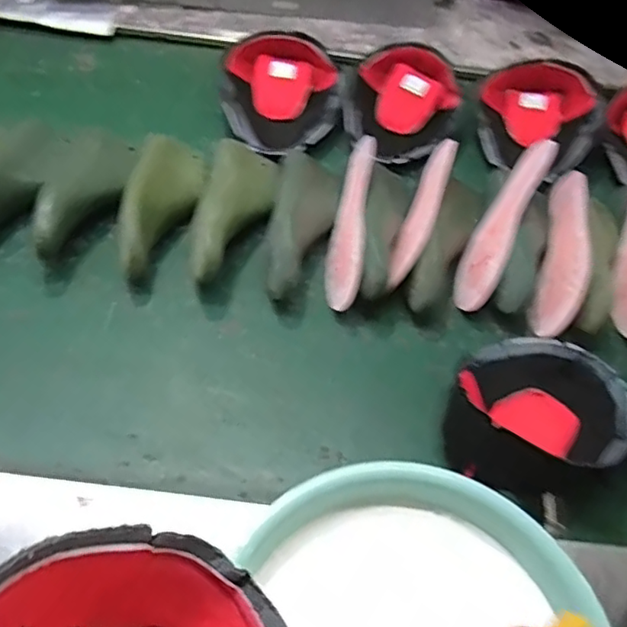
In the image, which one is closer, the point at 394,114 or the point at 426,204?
the point at 426,204

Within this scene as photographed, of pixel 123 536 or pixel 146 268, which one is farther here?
pixel 146 268

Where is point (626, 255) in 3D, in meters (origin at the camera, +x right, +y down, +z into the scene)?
(0.407, -0.076, 0.779)

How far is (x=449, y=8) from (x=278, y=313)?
756mm

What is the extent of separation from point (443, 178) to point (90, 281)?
47.4cm

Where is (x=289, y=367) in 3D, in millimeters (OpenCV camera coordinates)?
(-29, 65, 722)

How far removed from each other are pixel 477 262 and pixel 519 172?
5.33 inches

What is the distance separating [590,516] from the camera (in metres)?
0.64

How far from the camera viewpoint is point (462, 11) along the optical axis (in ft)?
3.75

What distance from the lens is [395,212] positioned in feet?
2.66

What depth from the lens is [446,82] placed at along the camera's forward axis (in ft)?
3.09

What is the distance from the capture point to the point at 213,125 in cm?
94.3

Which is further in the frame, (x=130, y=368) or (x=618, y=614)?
(x=130, y=368)

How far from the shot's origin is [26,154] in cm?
77.1

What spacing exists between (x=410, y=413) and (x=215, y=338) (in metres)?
0.25

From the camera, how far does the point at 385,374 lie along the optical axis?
714mm

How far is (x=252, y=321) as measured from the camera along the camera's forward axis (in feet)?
2.48

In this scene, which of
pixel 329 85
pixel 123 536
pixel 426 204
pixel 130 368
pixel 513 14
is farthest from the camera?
pixel 513 14

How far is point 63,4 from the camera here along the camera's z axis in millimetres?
1046

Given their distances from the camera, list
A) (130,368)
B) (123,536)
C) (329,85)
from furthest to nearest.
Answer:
(329,85)
(130,368)
(123,536)

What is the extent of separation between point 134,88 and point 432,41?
20.73 inches

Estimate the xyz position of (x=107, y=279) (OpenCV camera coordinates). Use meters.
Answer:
(-0.264, -0.043, 0.766)

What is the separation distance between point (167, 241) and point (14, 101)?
356 mm
